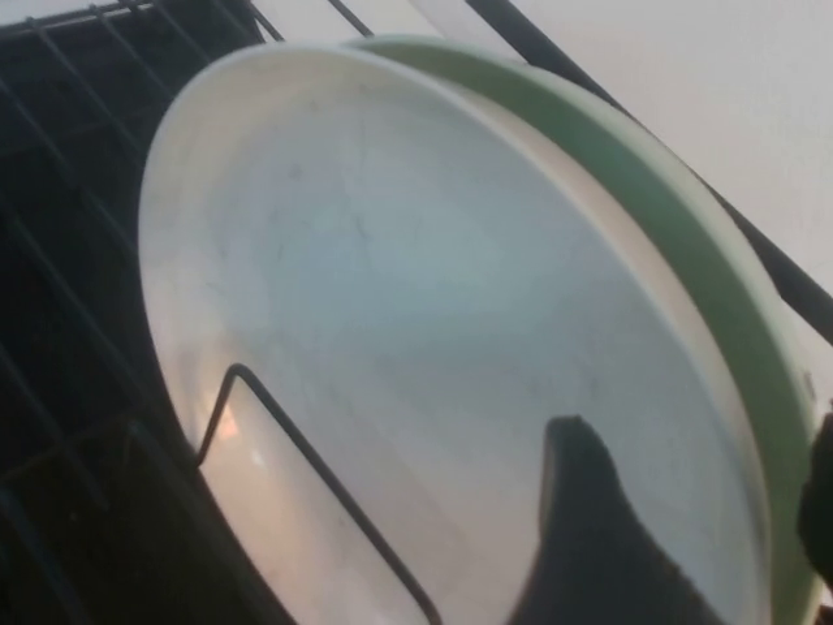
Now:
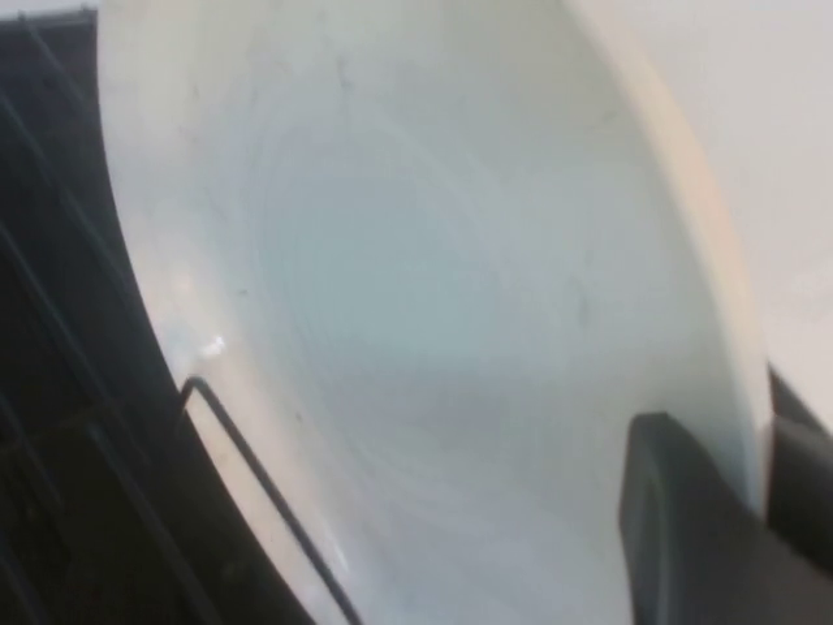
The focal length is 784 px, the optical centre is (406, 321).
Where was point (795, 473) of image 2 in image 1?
on the gripper
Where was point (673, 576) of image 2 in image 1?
on the gripper
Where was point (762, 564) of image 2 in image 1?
on the gripper
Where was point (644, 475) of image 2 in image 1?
on the gripper
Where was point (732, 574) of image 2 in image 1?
on the gripper
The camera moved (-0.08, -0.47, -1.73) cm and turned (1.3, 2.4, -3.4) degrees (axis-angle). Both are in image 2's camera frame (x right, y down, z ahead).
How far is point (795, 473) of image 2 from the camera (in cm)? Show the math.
Match in image 1: it moves with the camera, so can't triangulate
Depth ≈ 10.0 cm
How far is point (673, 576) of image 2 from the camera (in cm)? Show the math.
Match in image 1: it moves with the camera, so can't triangulate
Depth ≈ 7.2 cm
